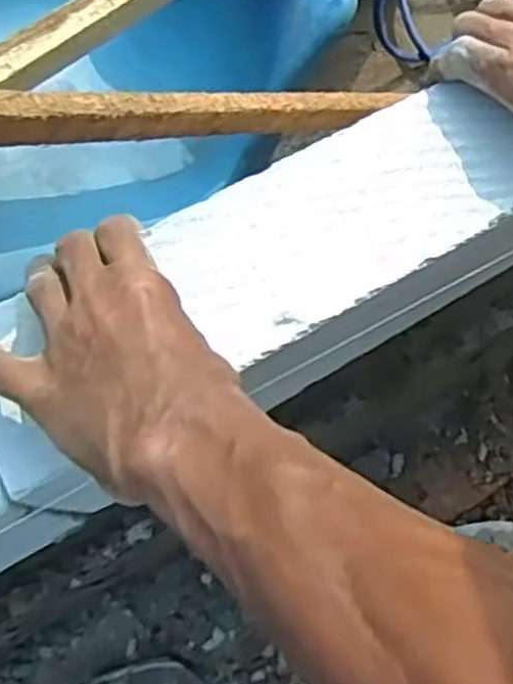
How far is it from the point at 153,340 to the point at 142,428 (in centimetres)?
4.8

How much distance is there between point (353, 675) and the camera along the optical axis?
24.9cm

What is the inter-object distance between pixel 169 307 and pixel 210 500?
115mm

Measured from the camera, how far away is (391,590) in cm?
25.3

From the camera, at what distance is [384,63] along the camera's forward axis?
3.962 feet

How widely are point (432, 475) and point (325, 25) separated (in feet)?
1.75

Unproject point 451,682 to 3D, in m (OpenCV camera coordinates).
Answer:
(0.051, 0.085, 0.228)

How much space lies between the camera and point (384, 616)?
249 mm

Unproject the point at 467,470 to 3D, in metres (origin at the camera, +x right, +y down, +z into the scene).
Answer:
(0.251, 0.145, 0.990)

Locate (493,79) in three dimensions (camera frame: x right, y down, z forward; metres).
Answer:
(0.140, -0.155, 0.452)

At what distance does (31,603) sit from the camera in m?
0.70

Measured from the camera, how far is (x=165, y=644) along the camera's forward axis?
964 millimetres

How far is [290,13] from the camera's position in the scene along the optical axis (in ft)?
2.82

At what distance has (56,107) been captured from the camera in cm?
38.7

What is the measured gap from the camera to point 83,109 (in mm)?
397
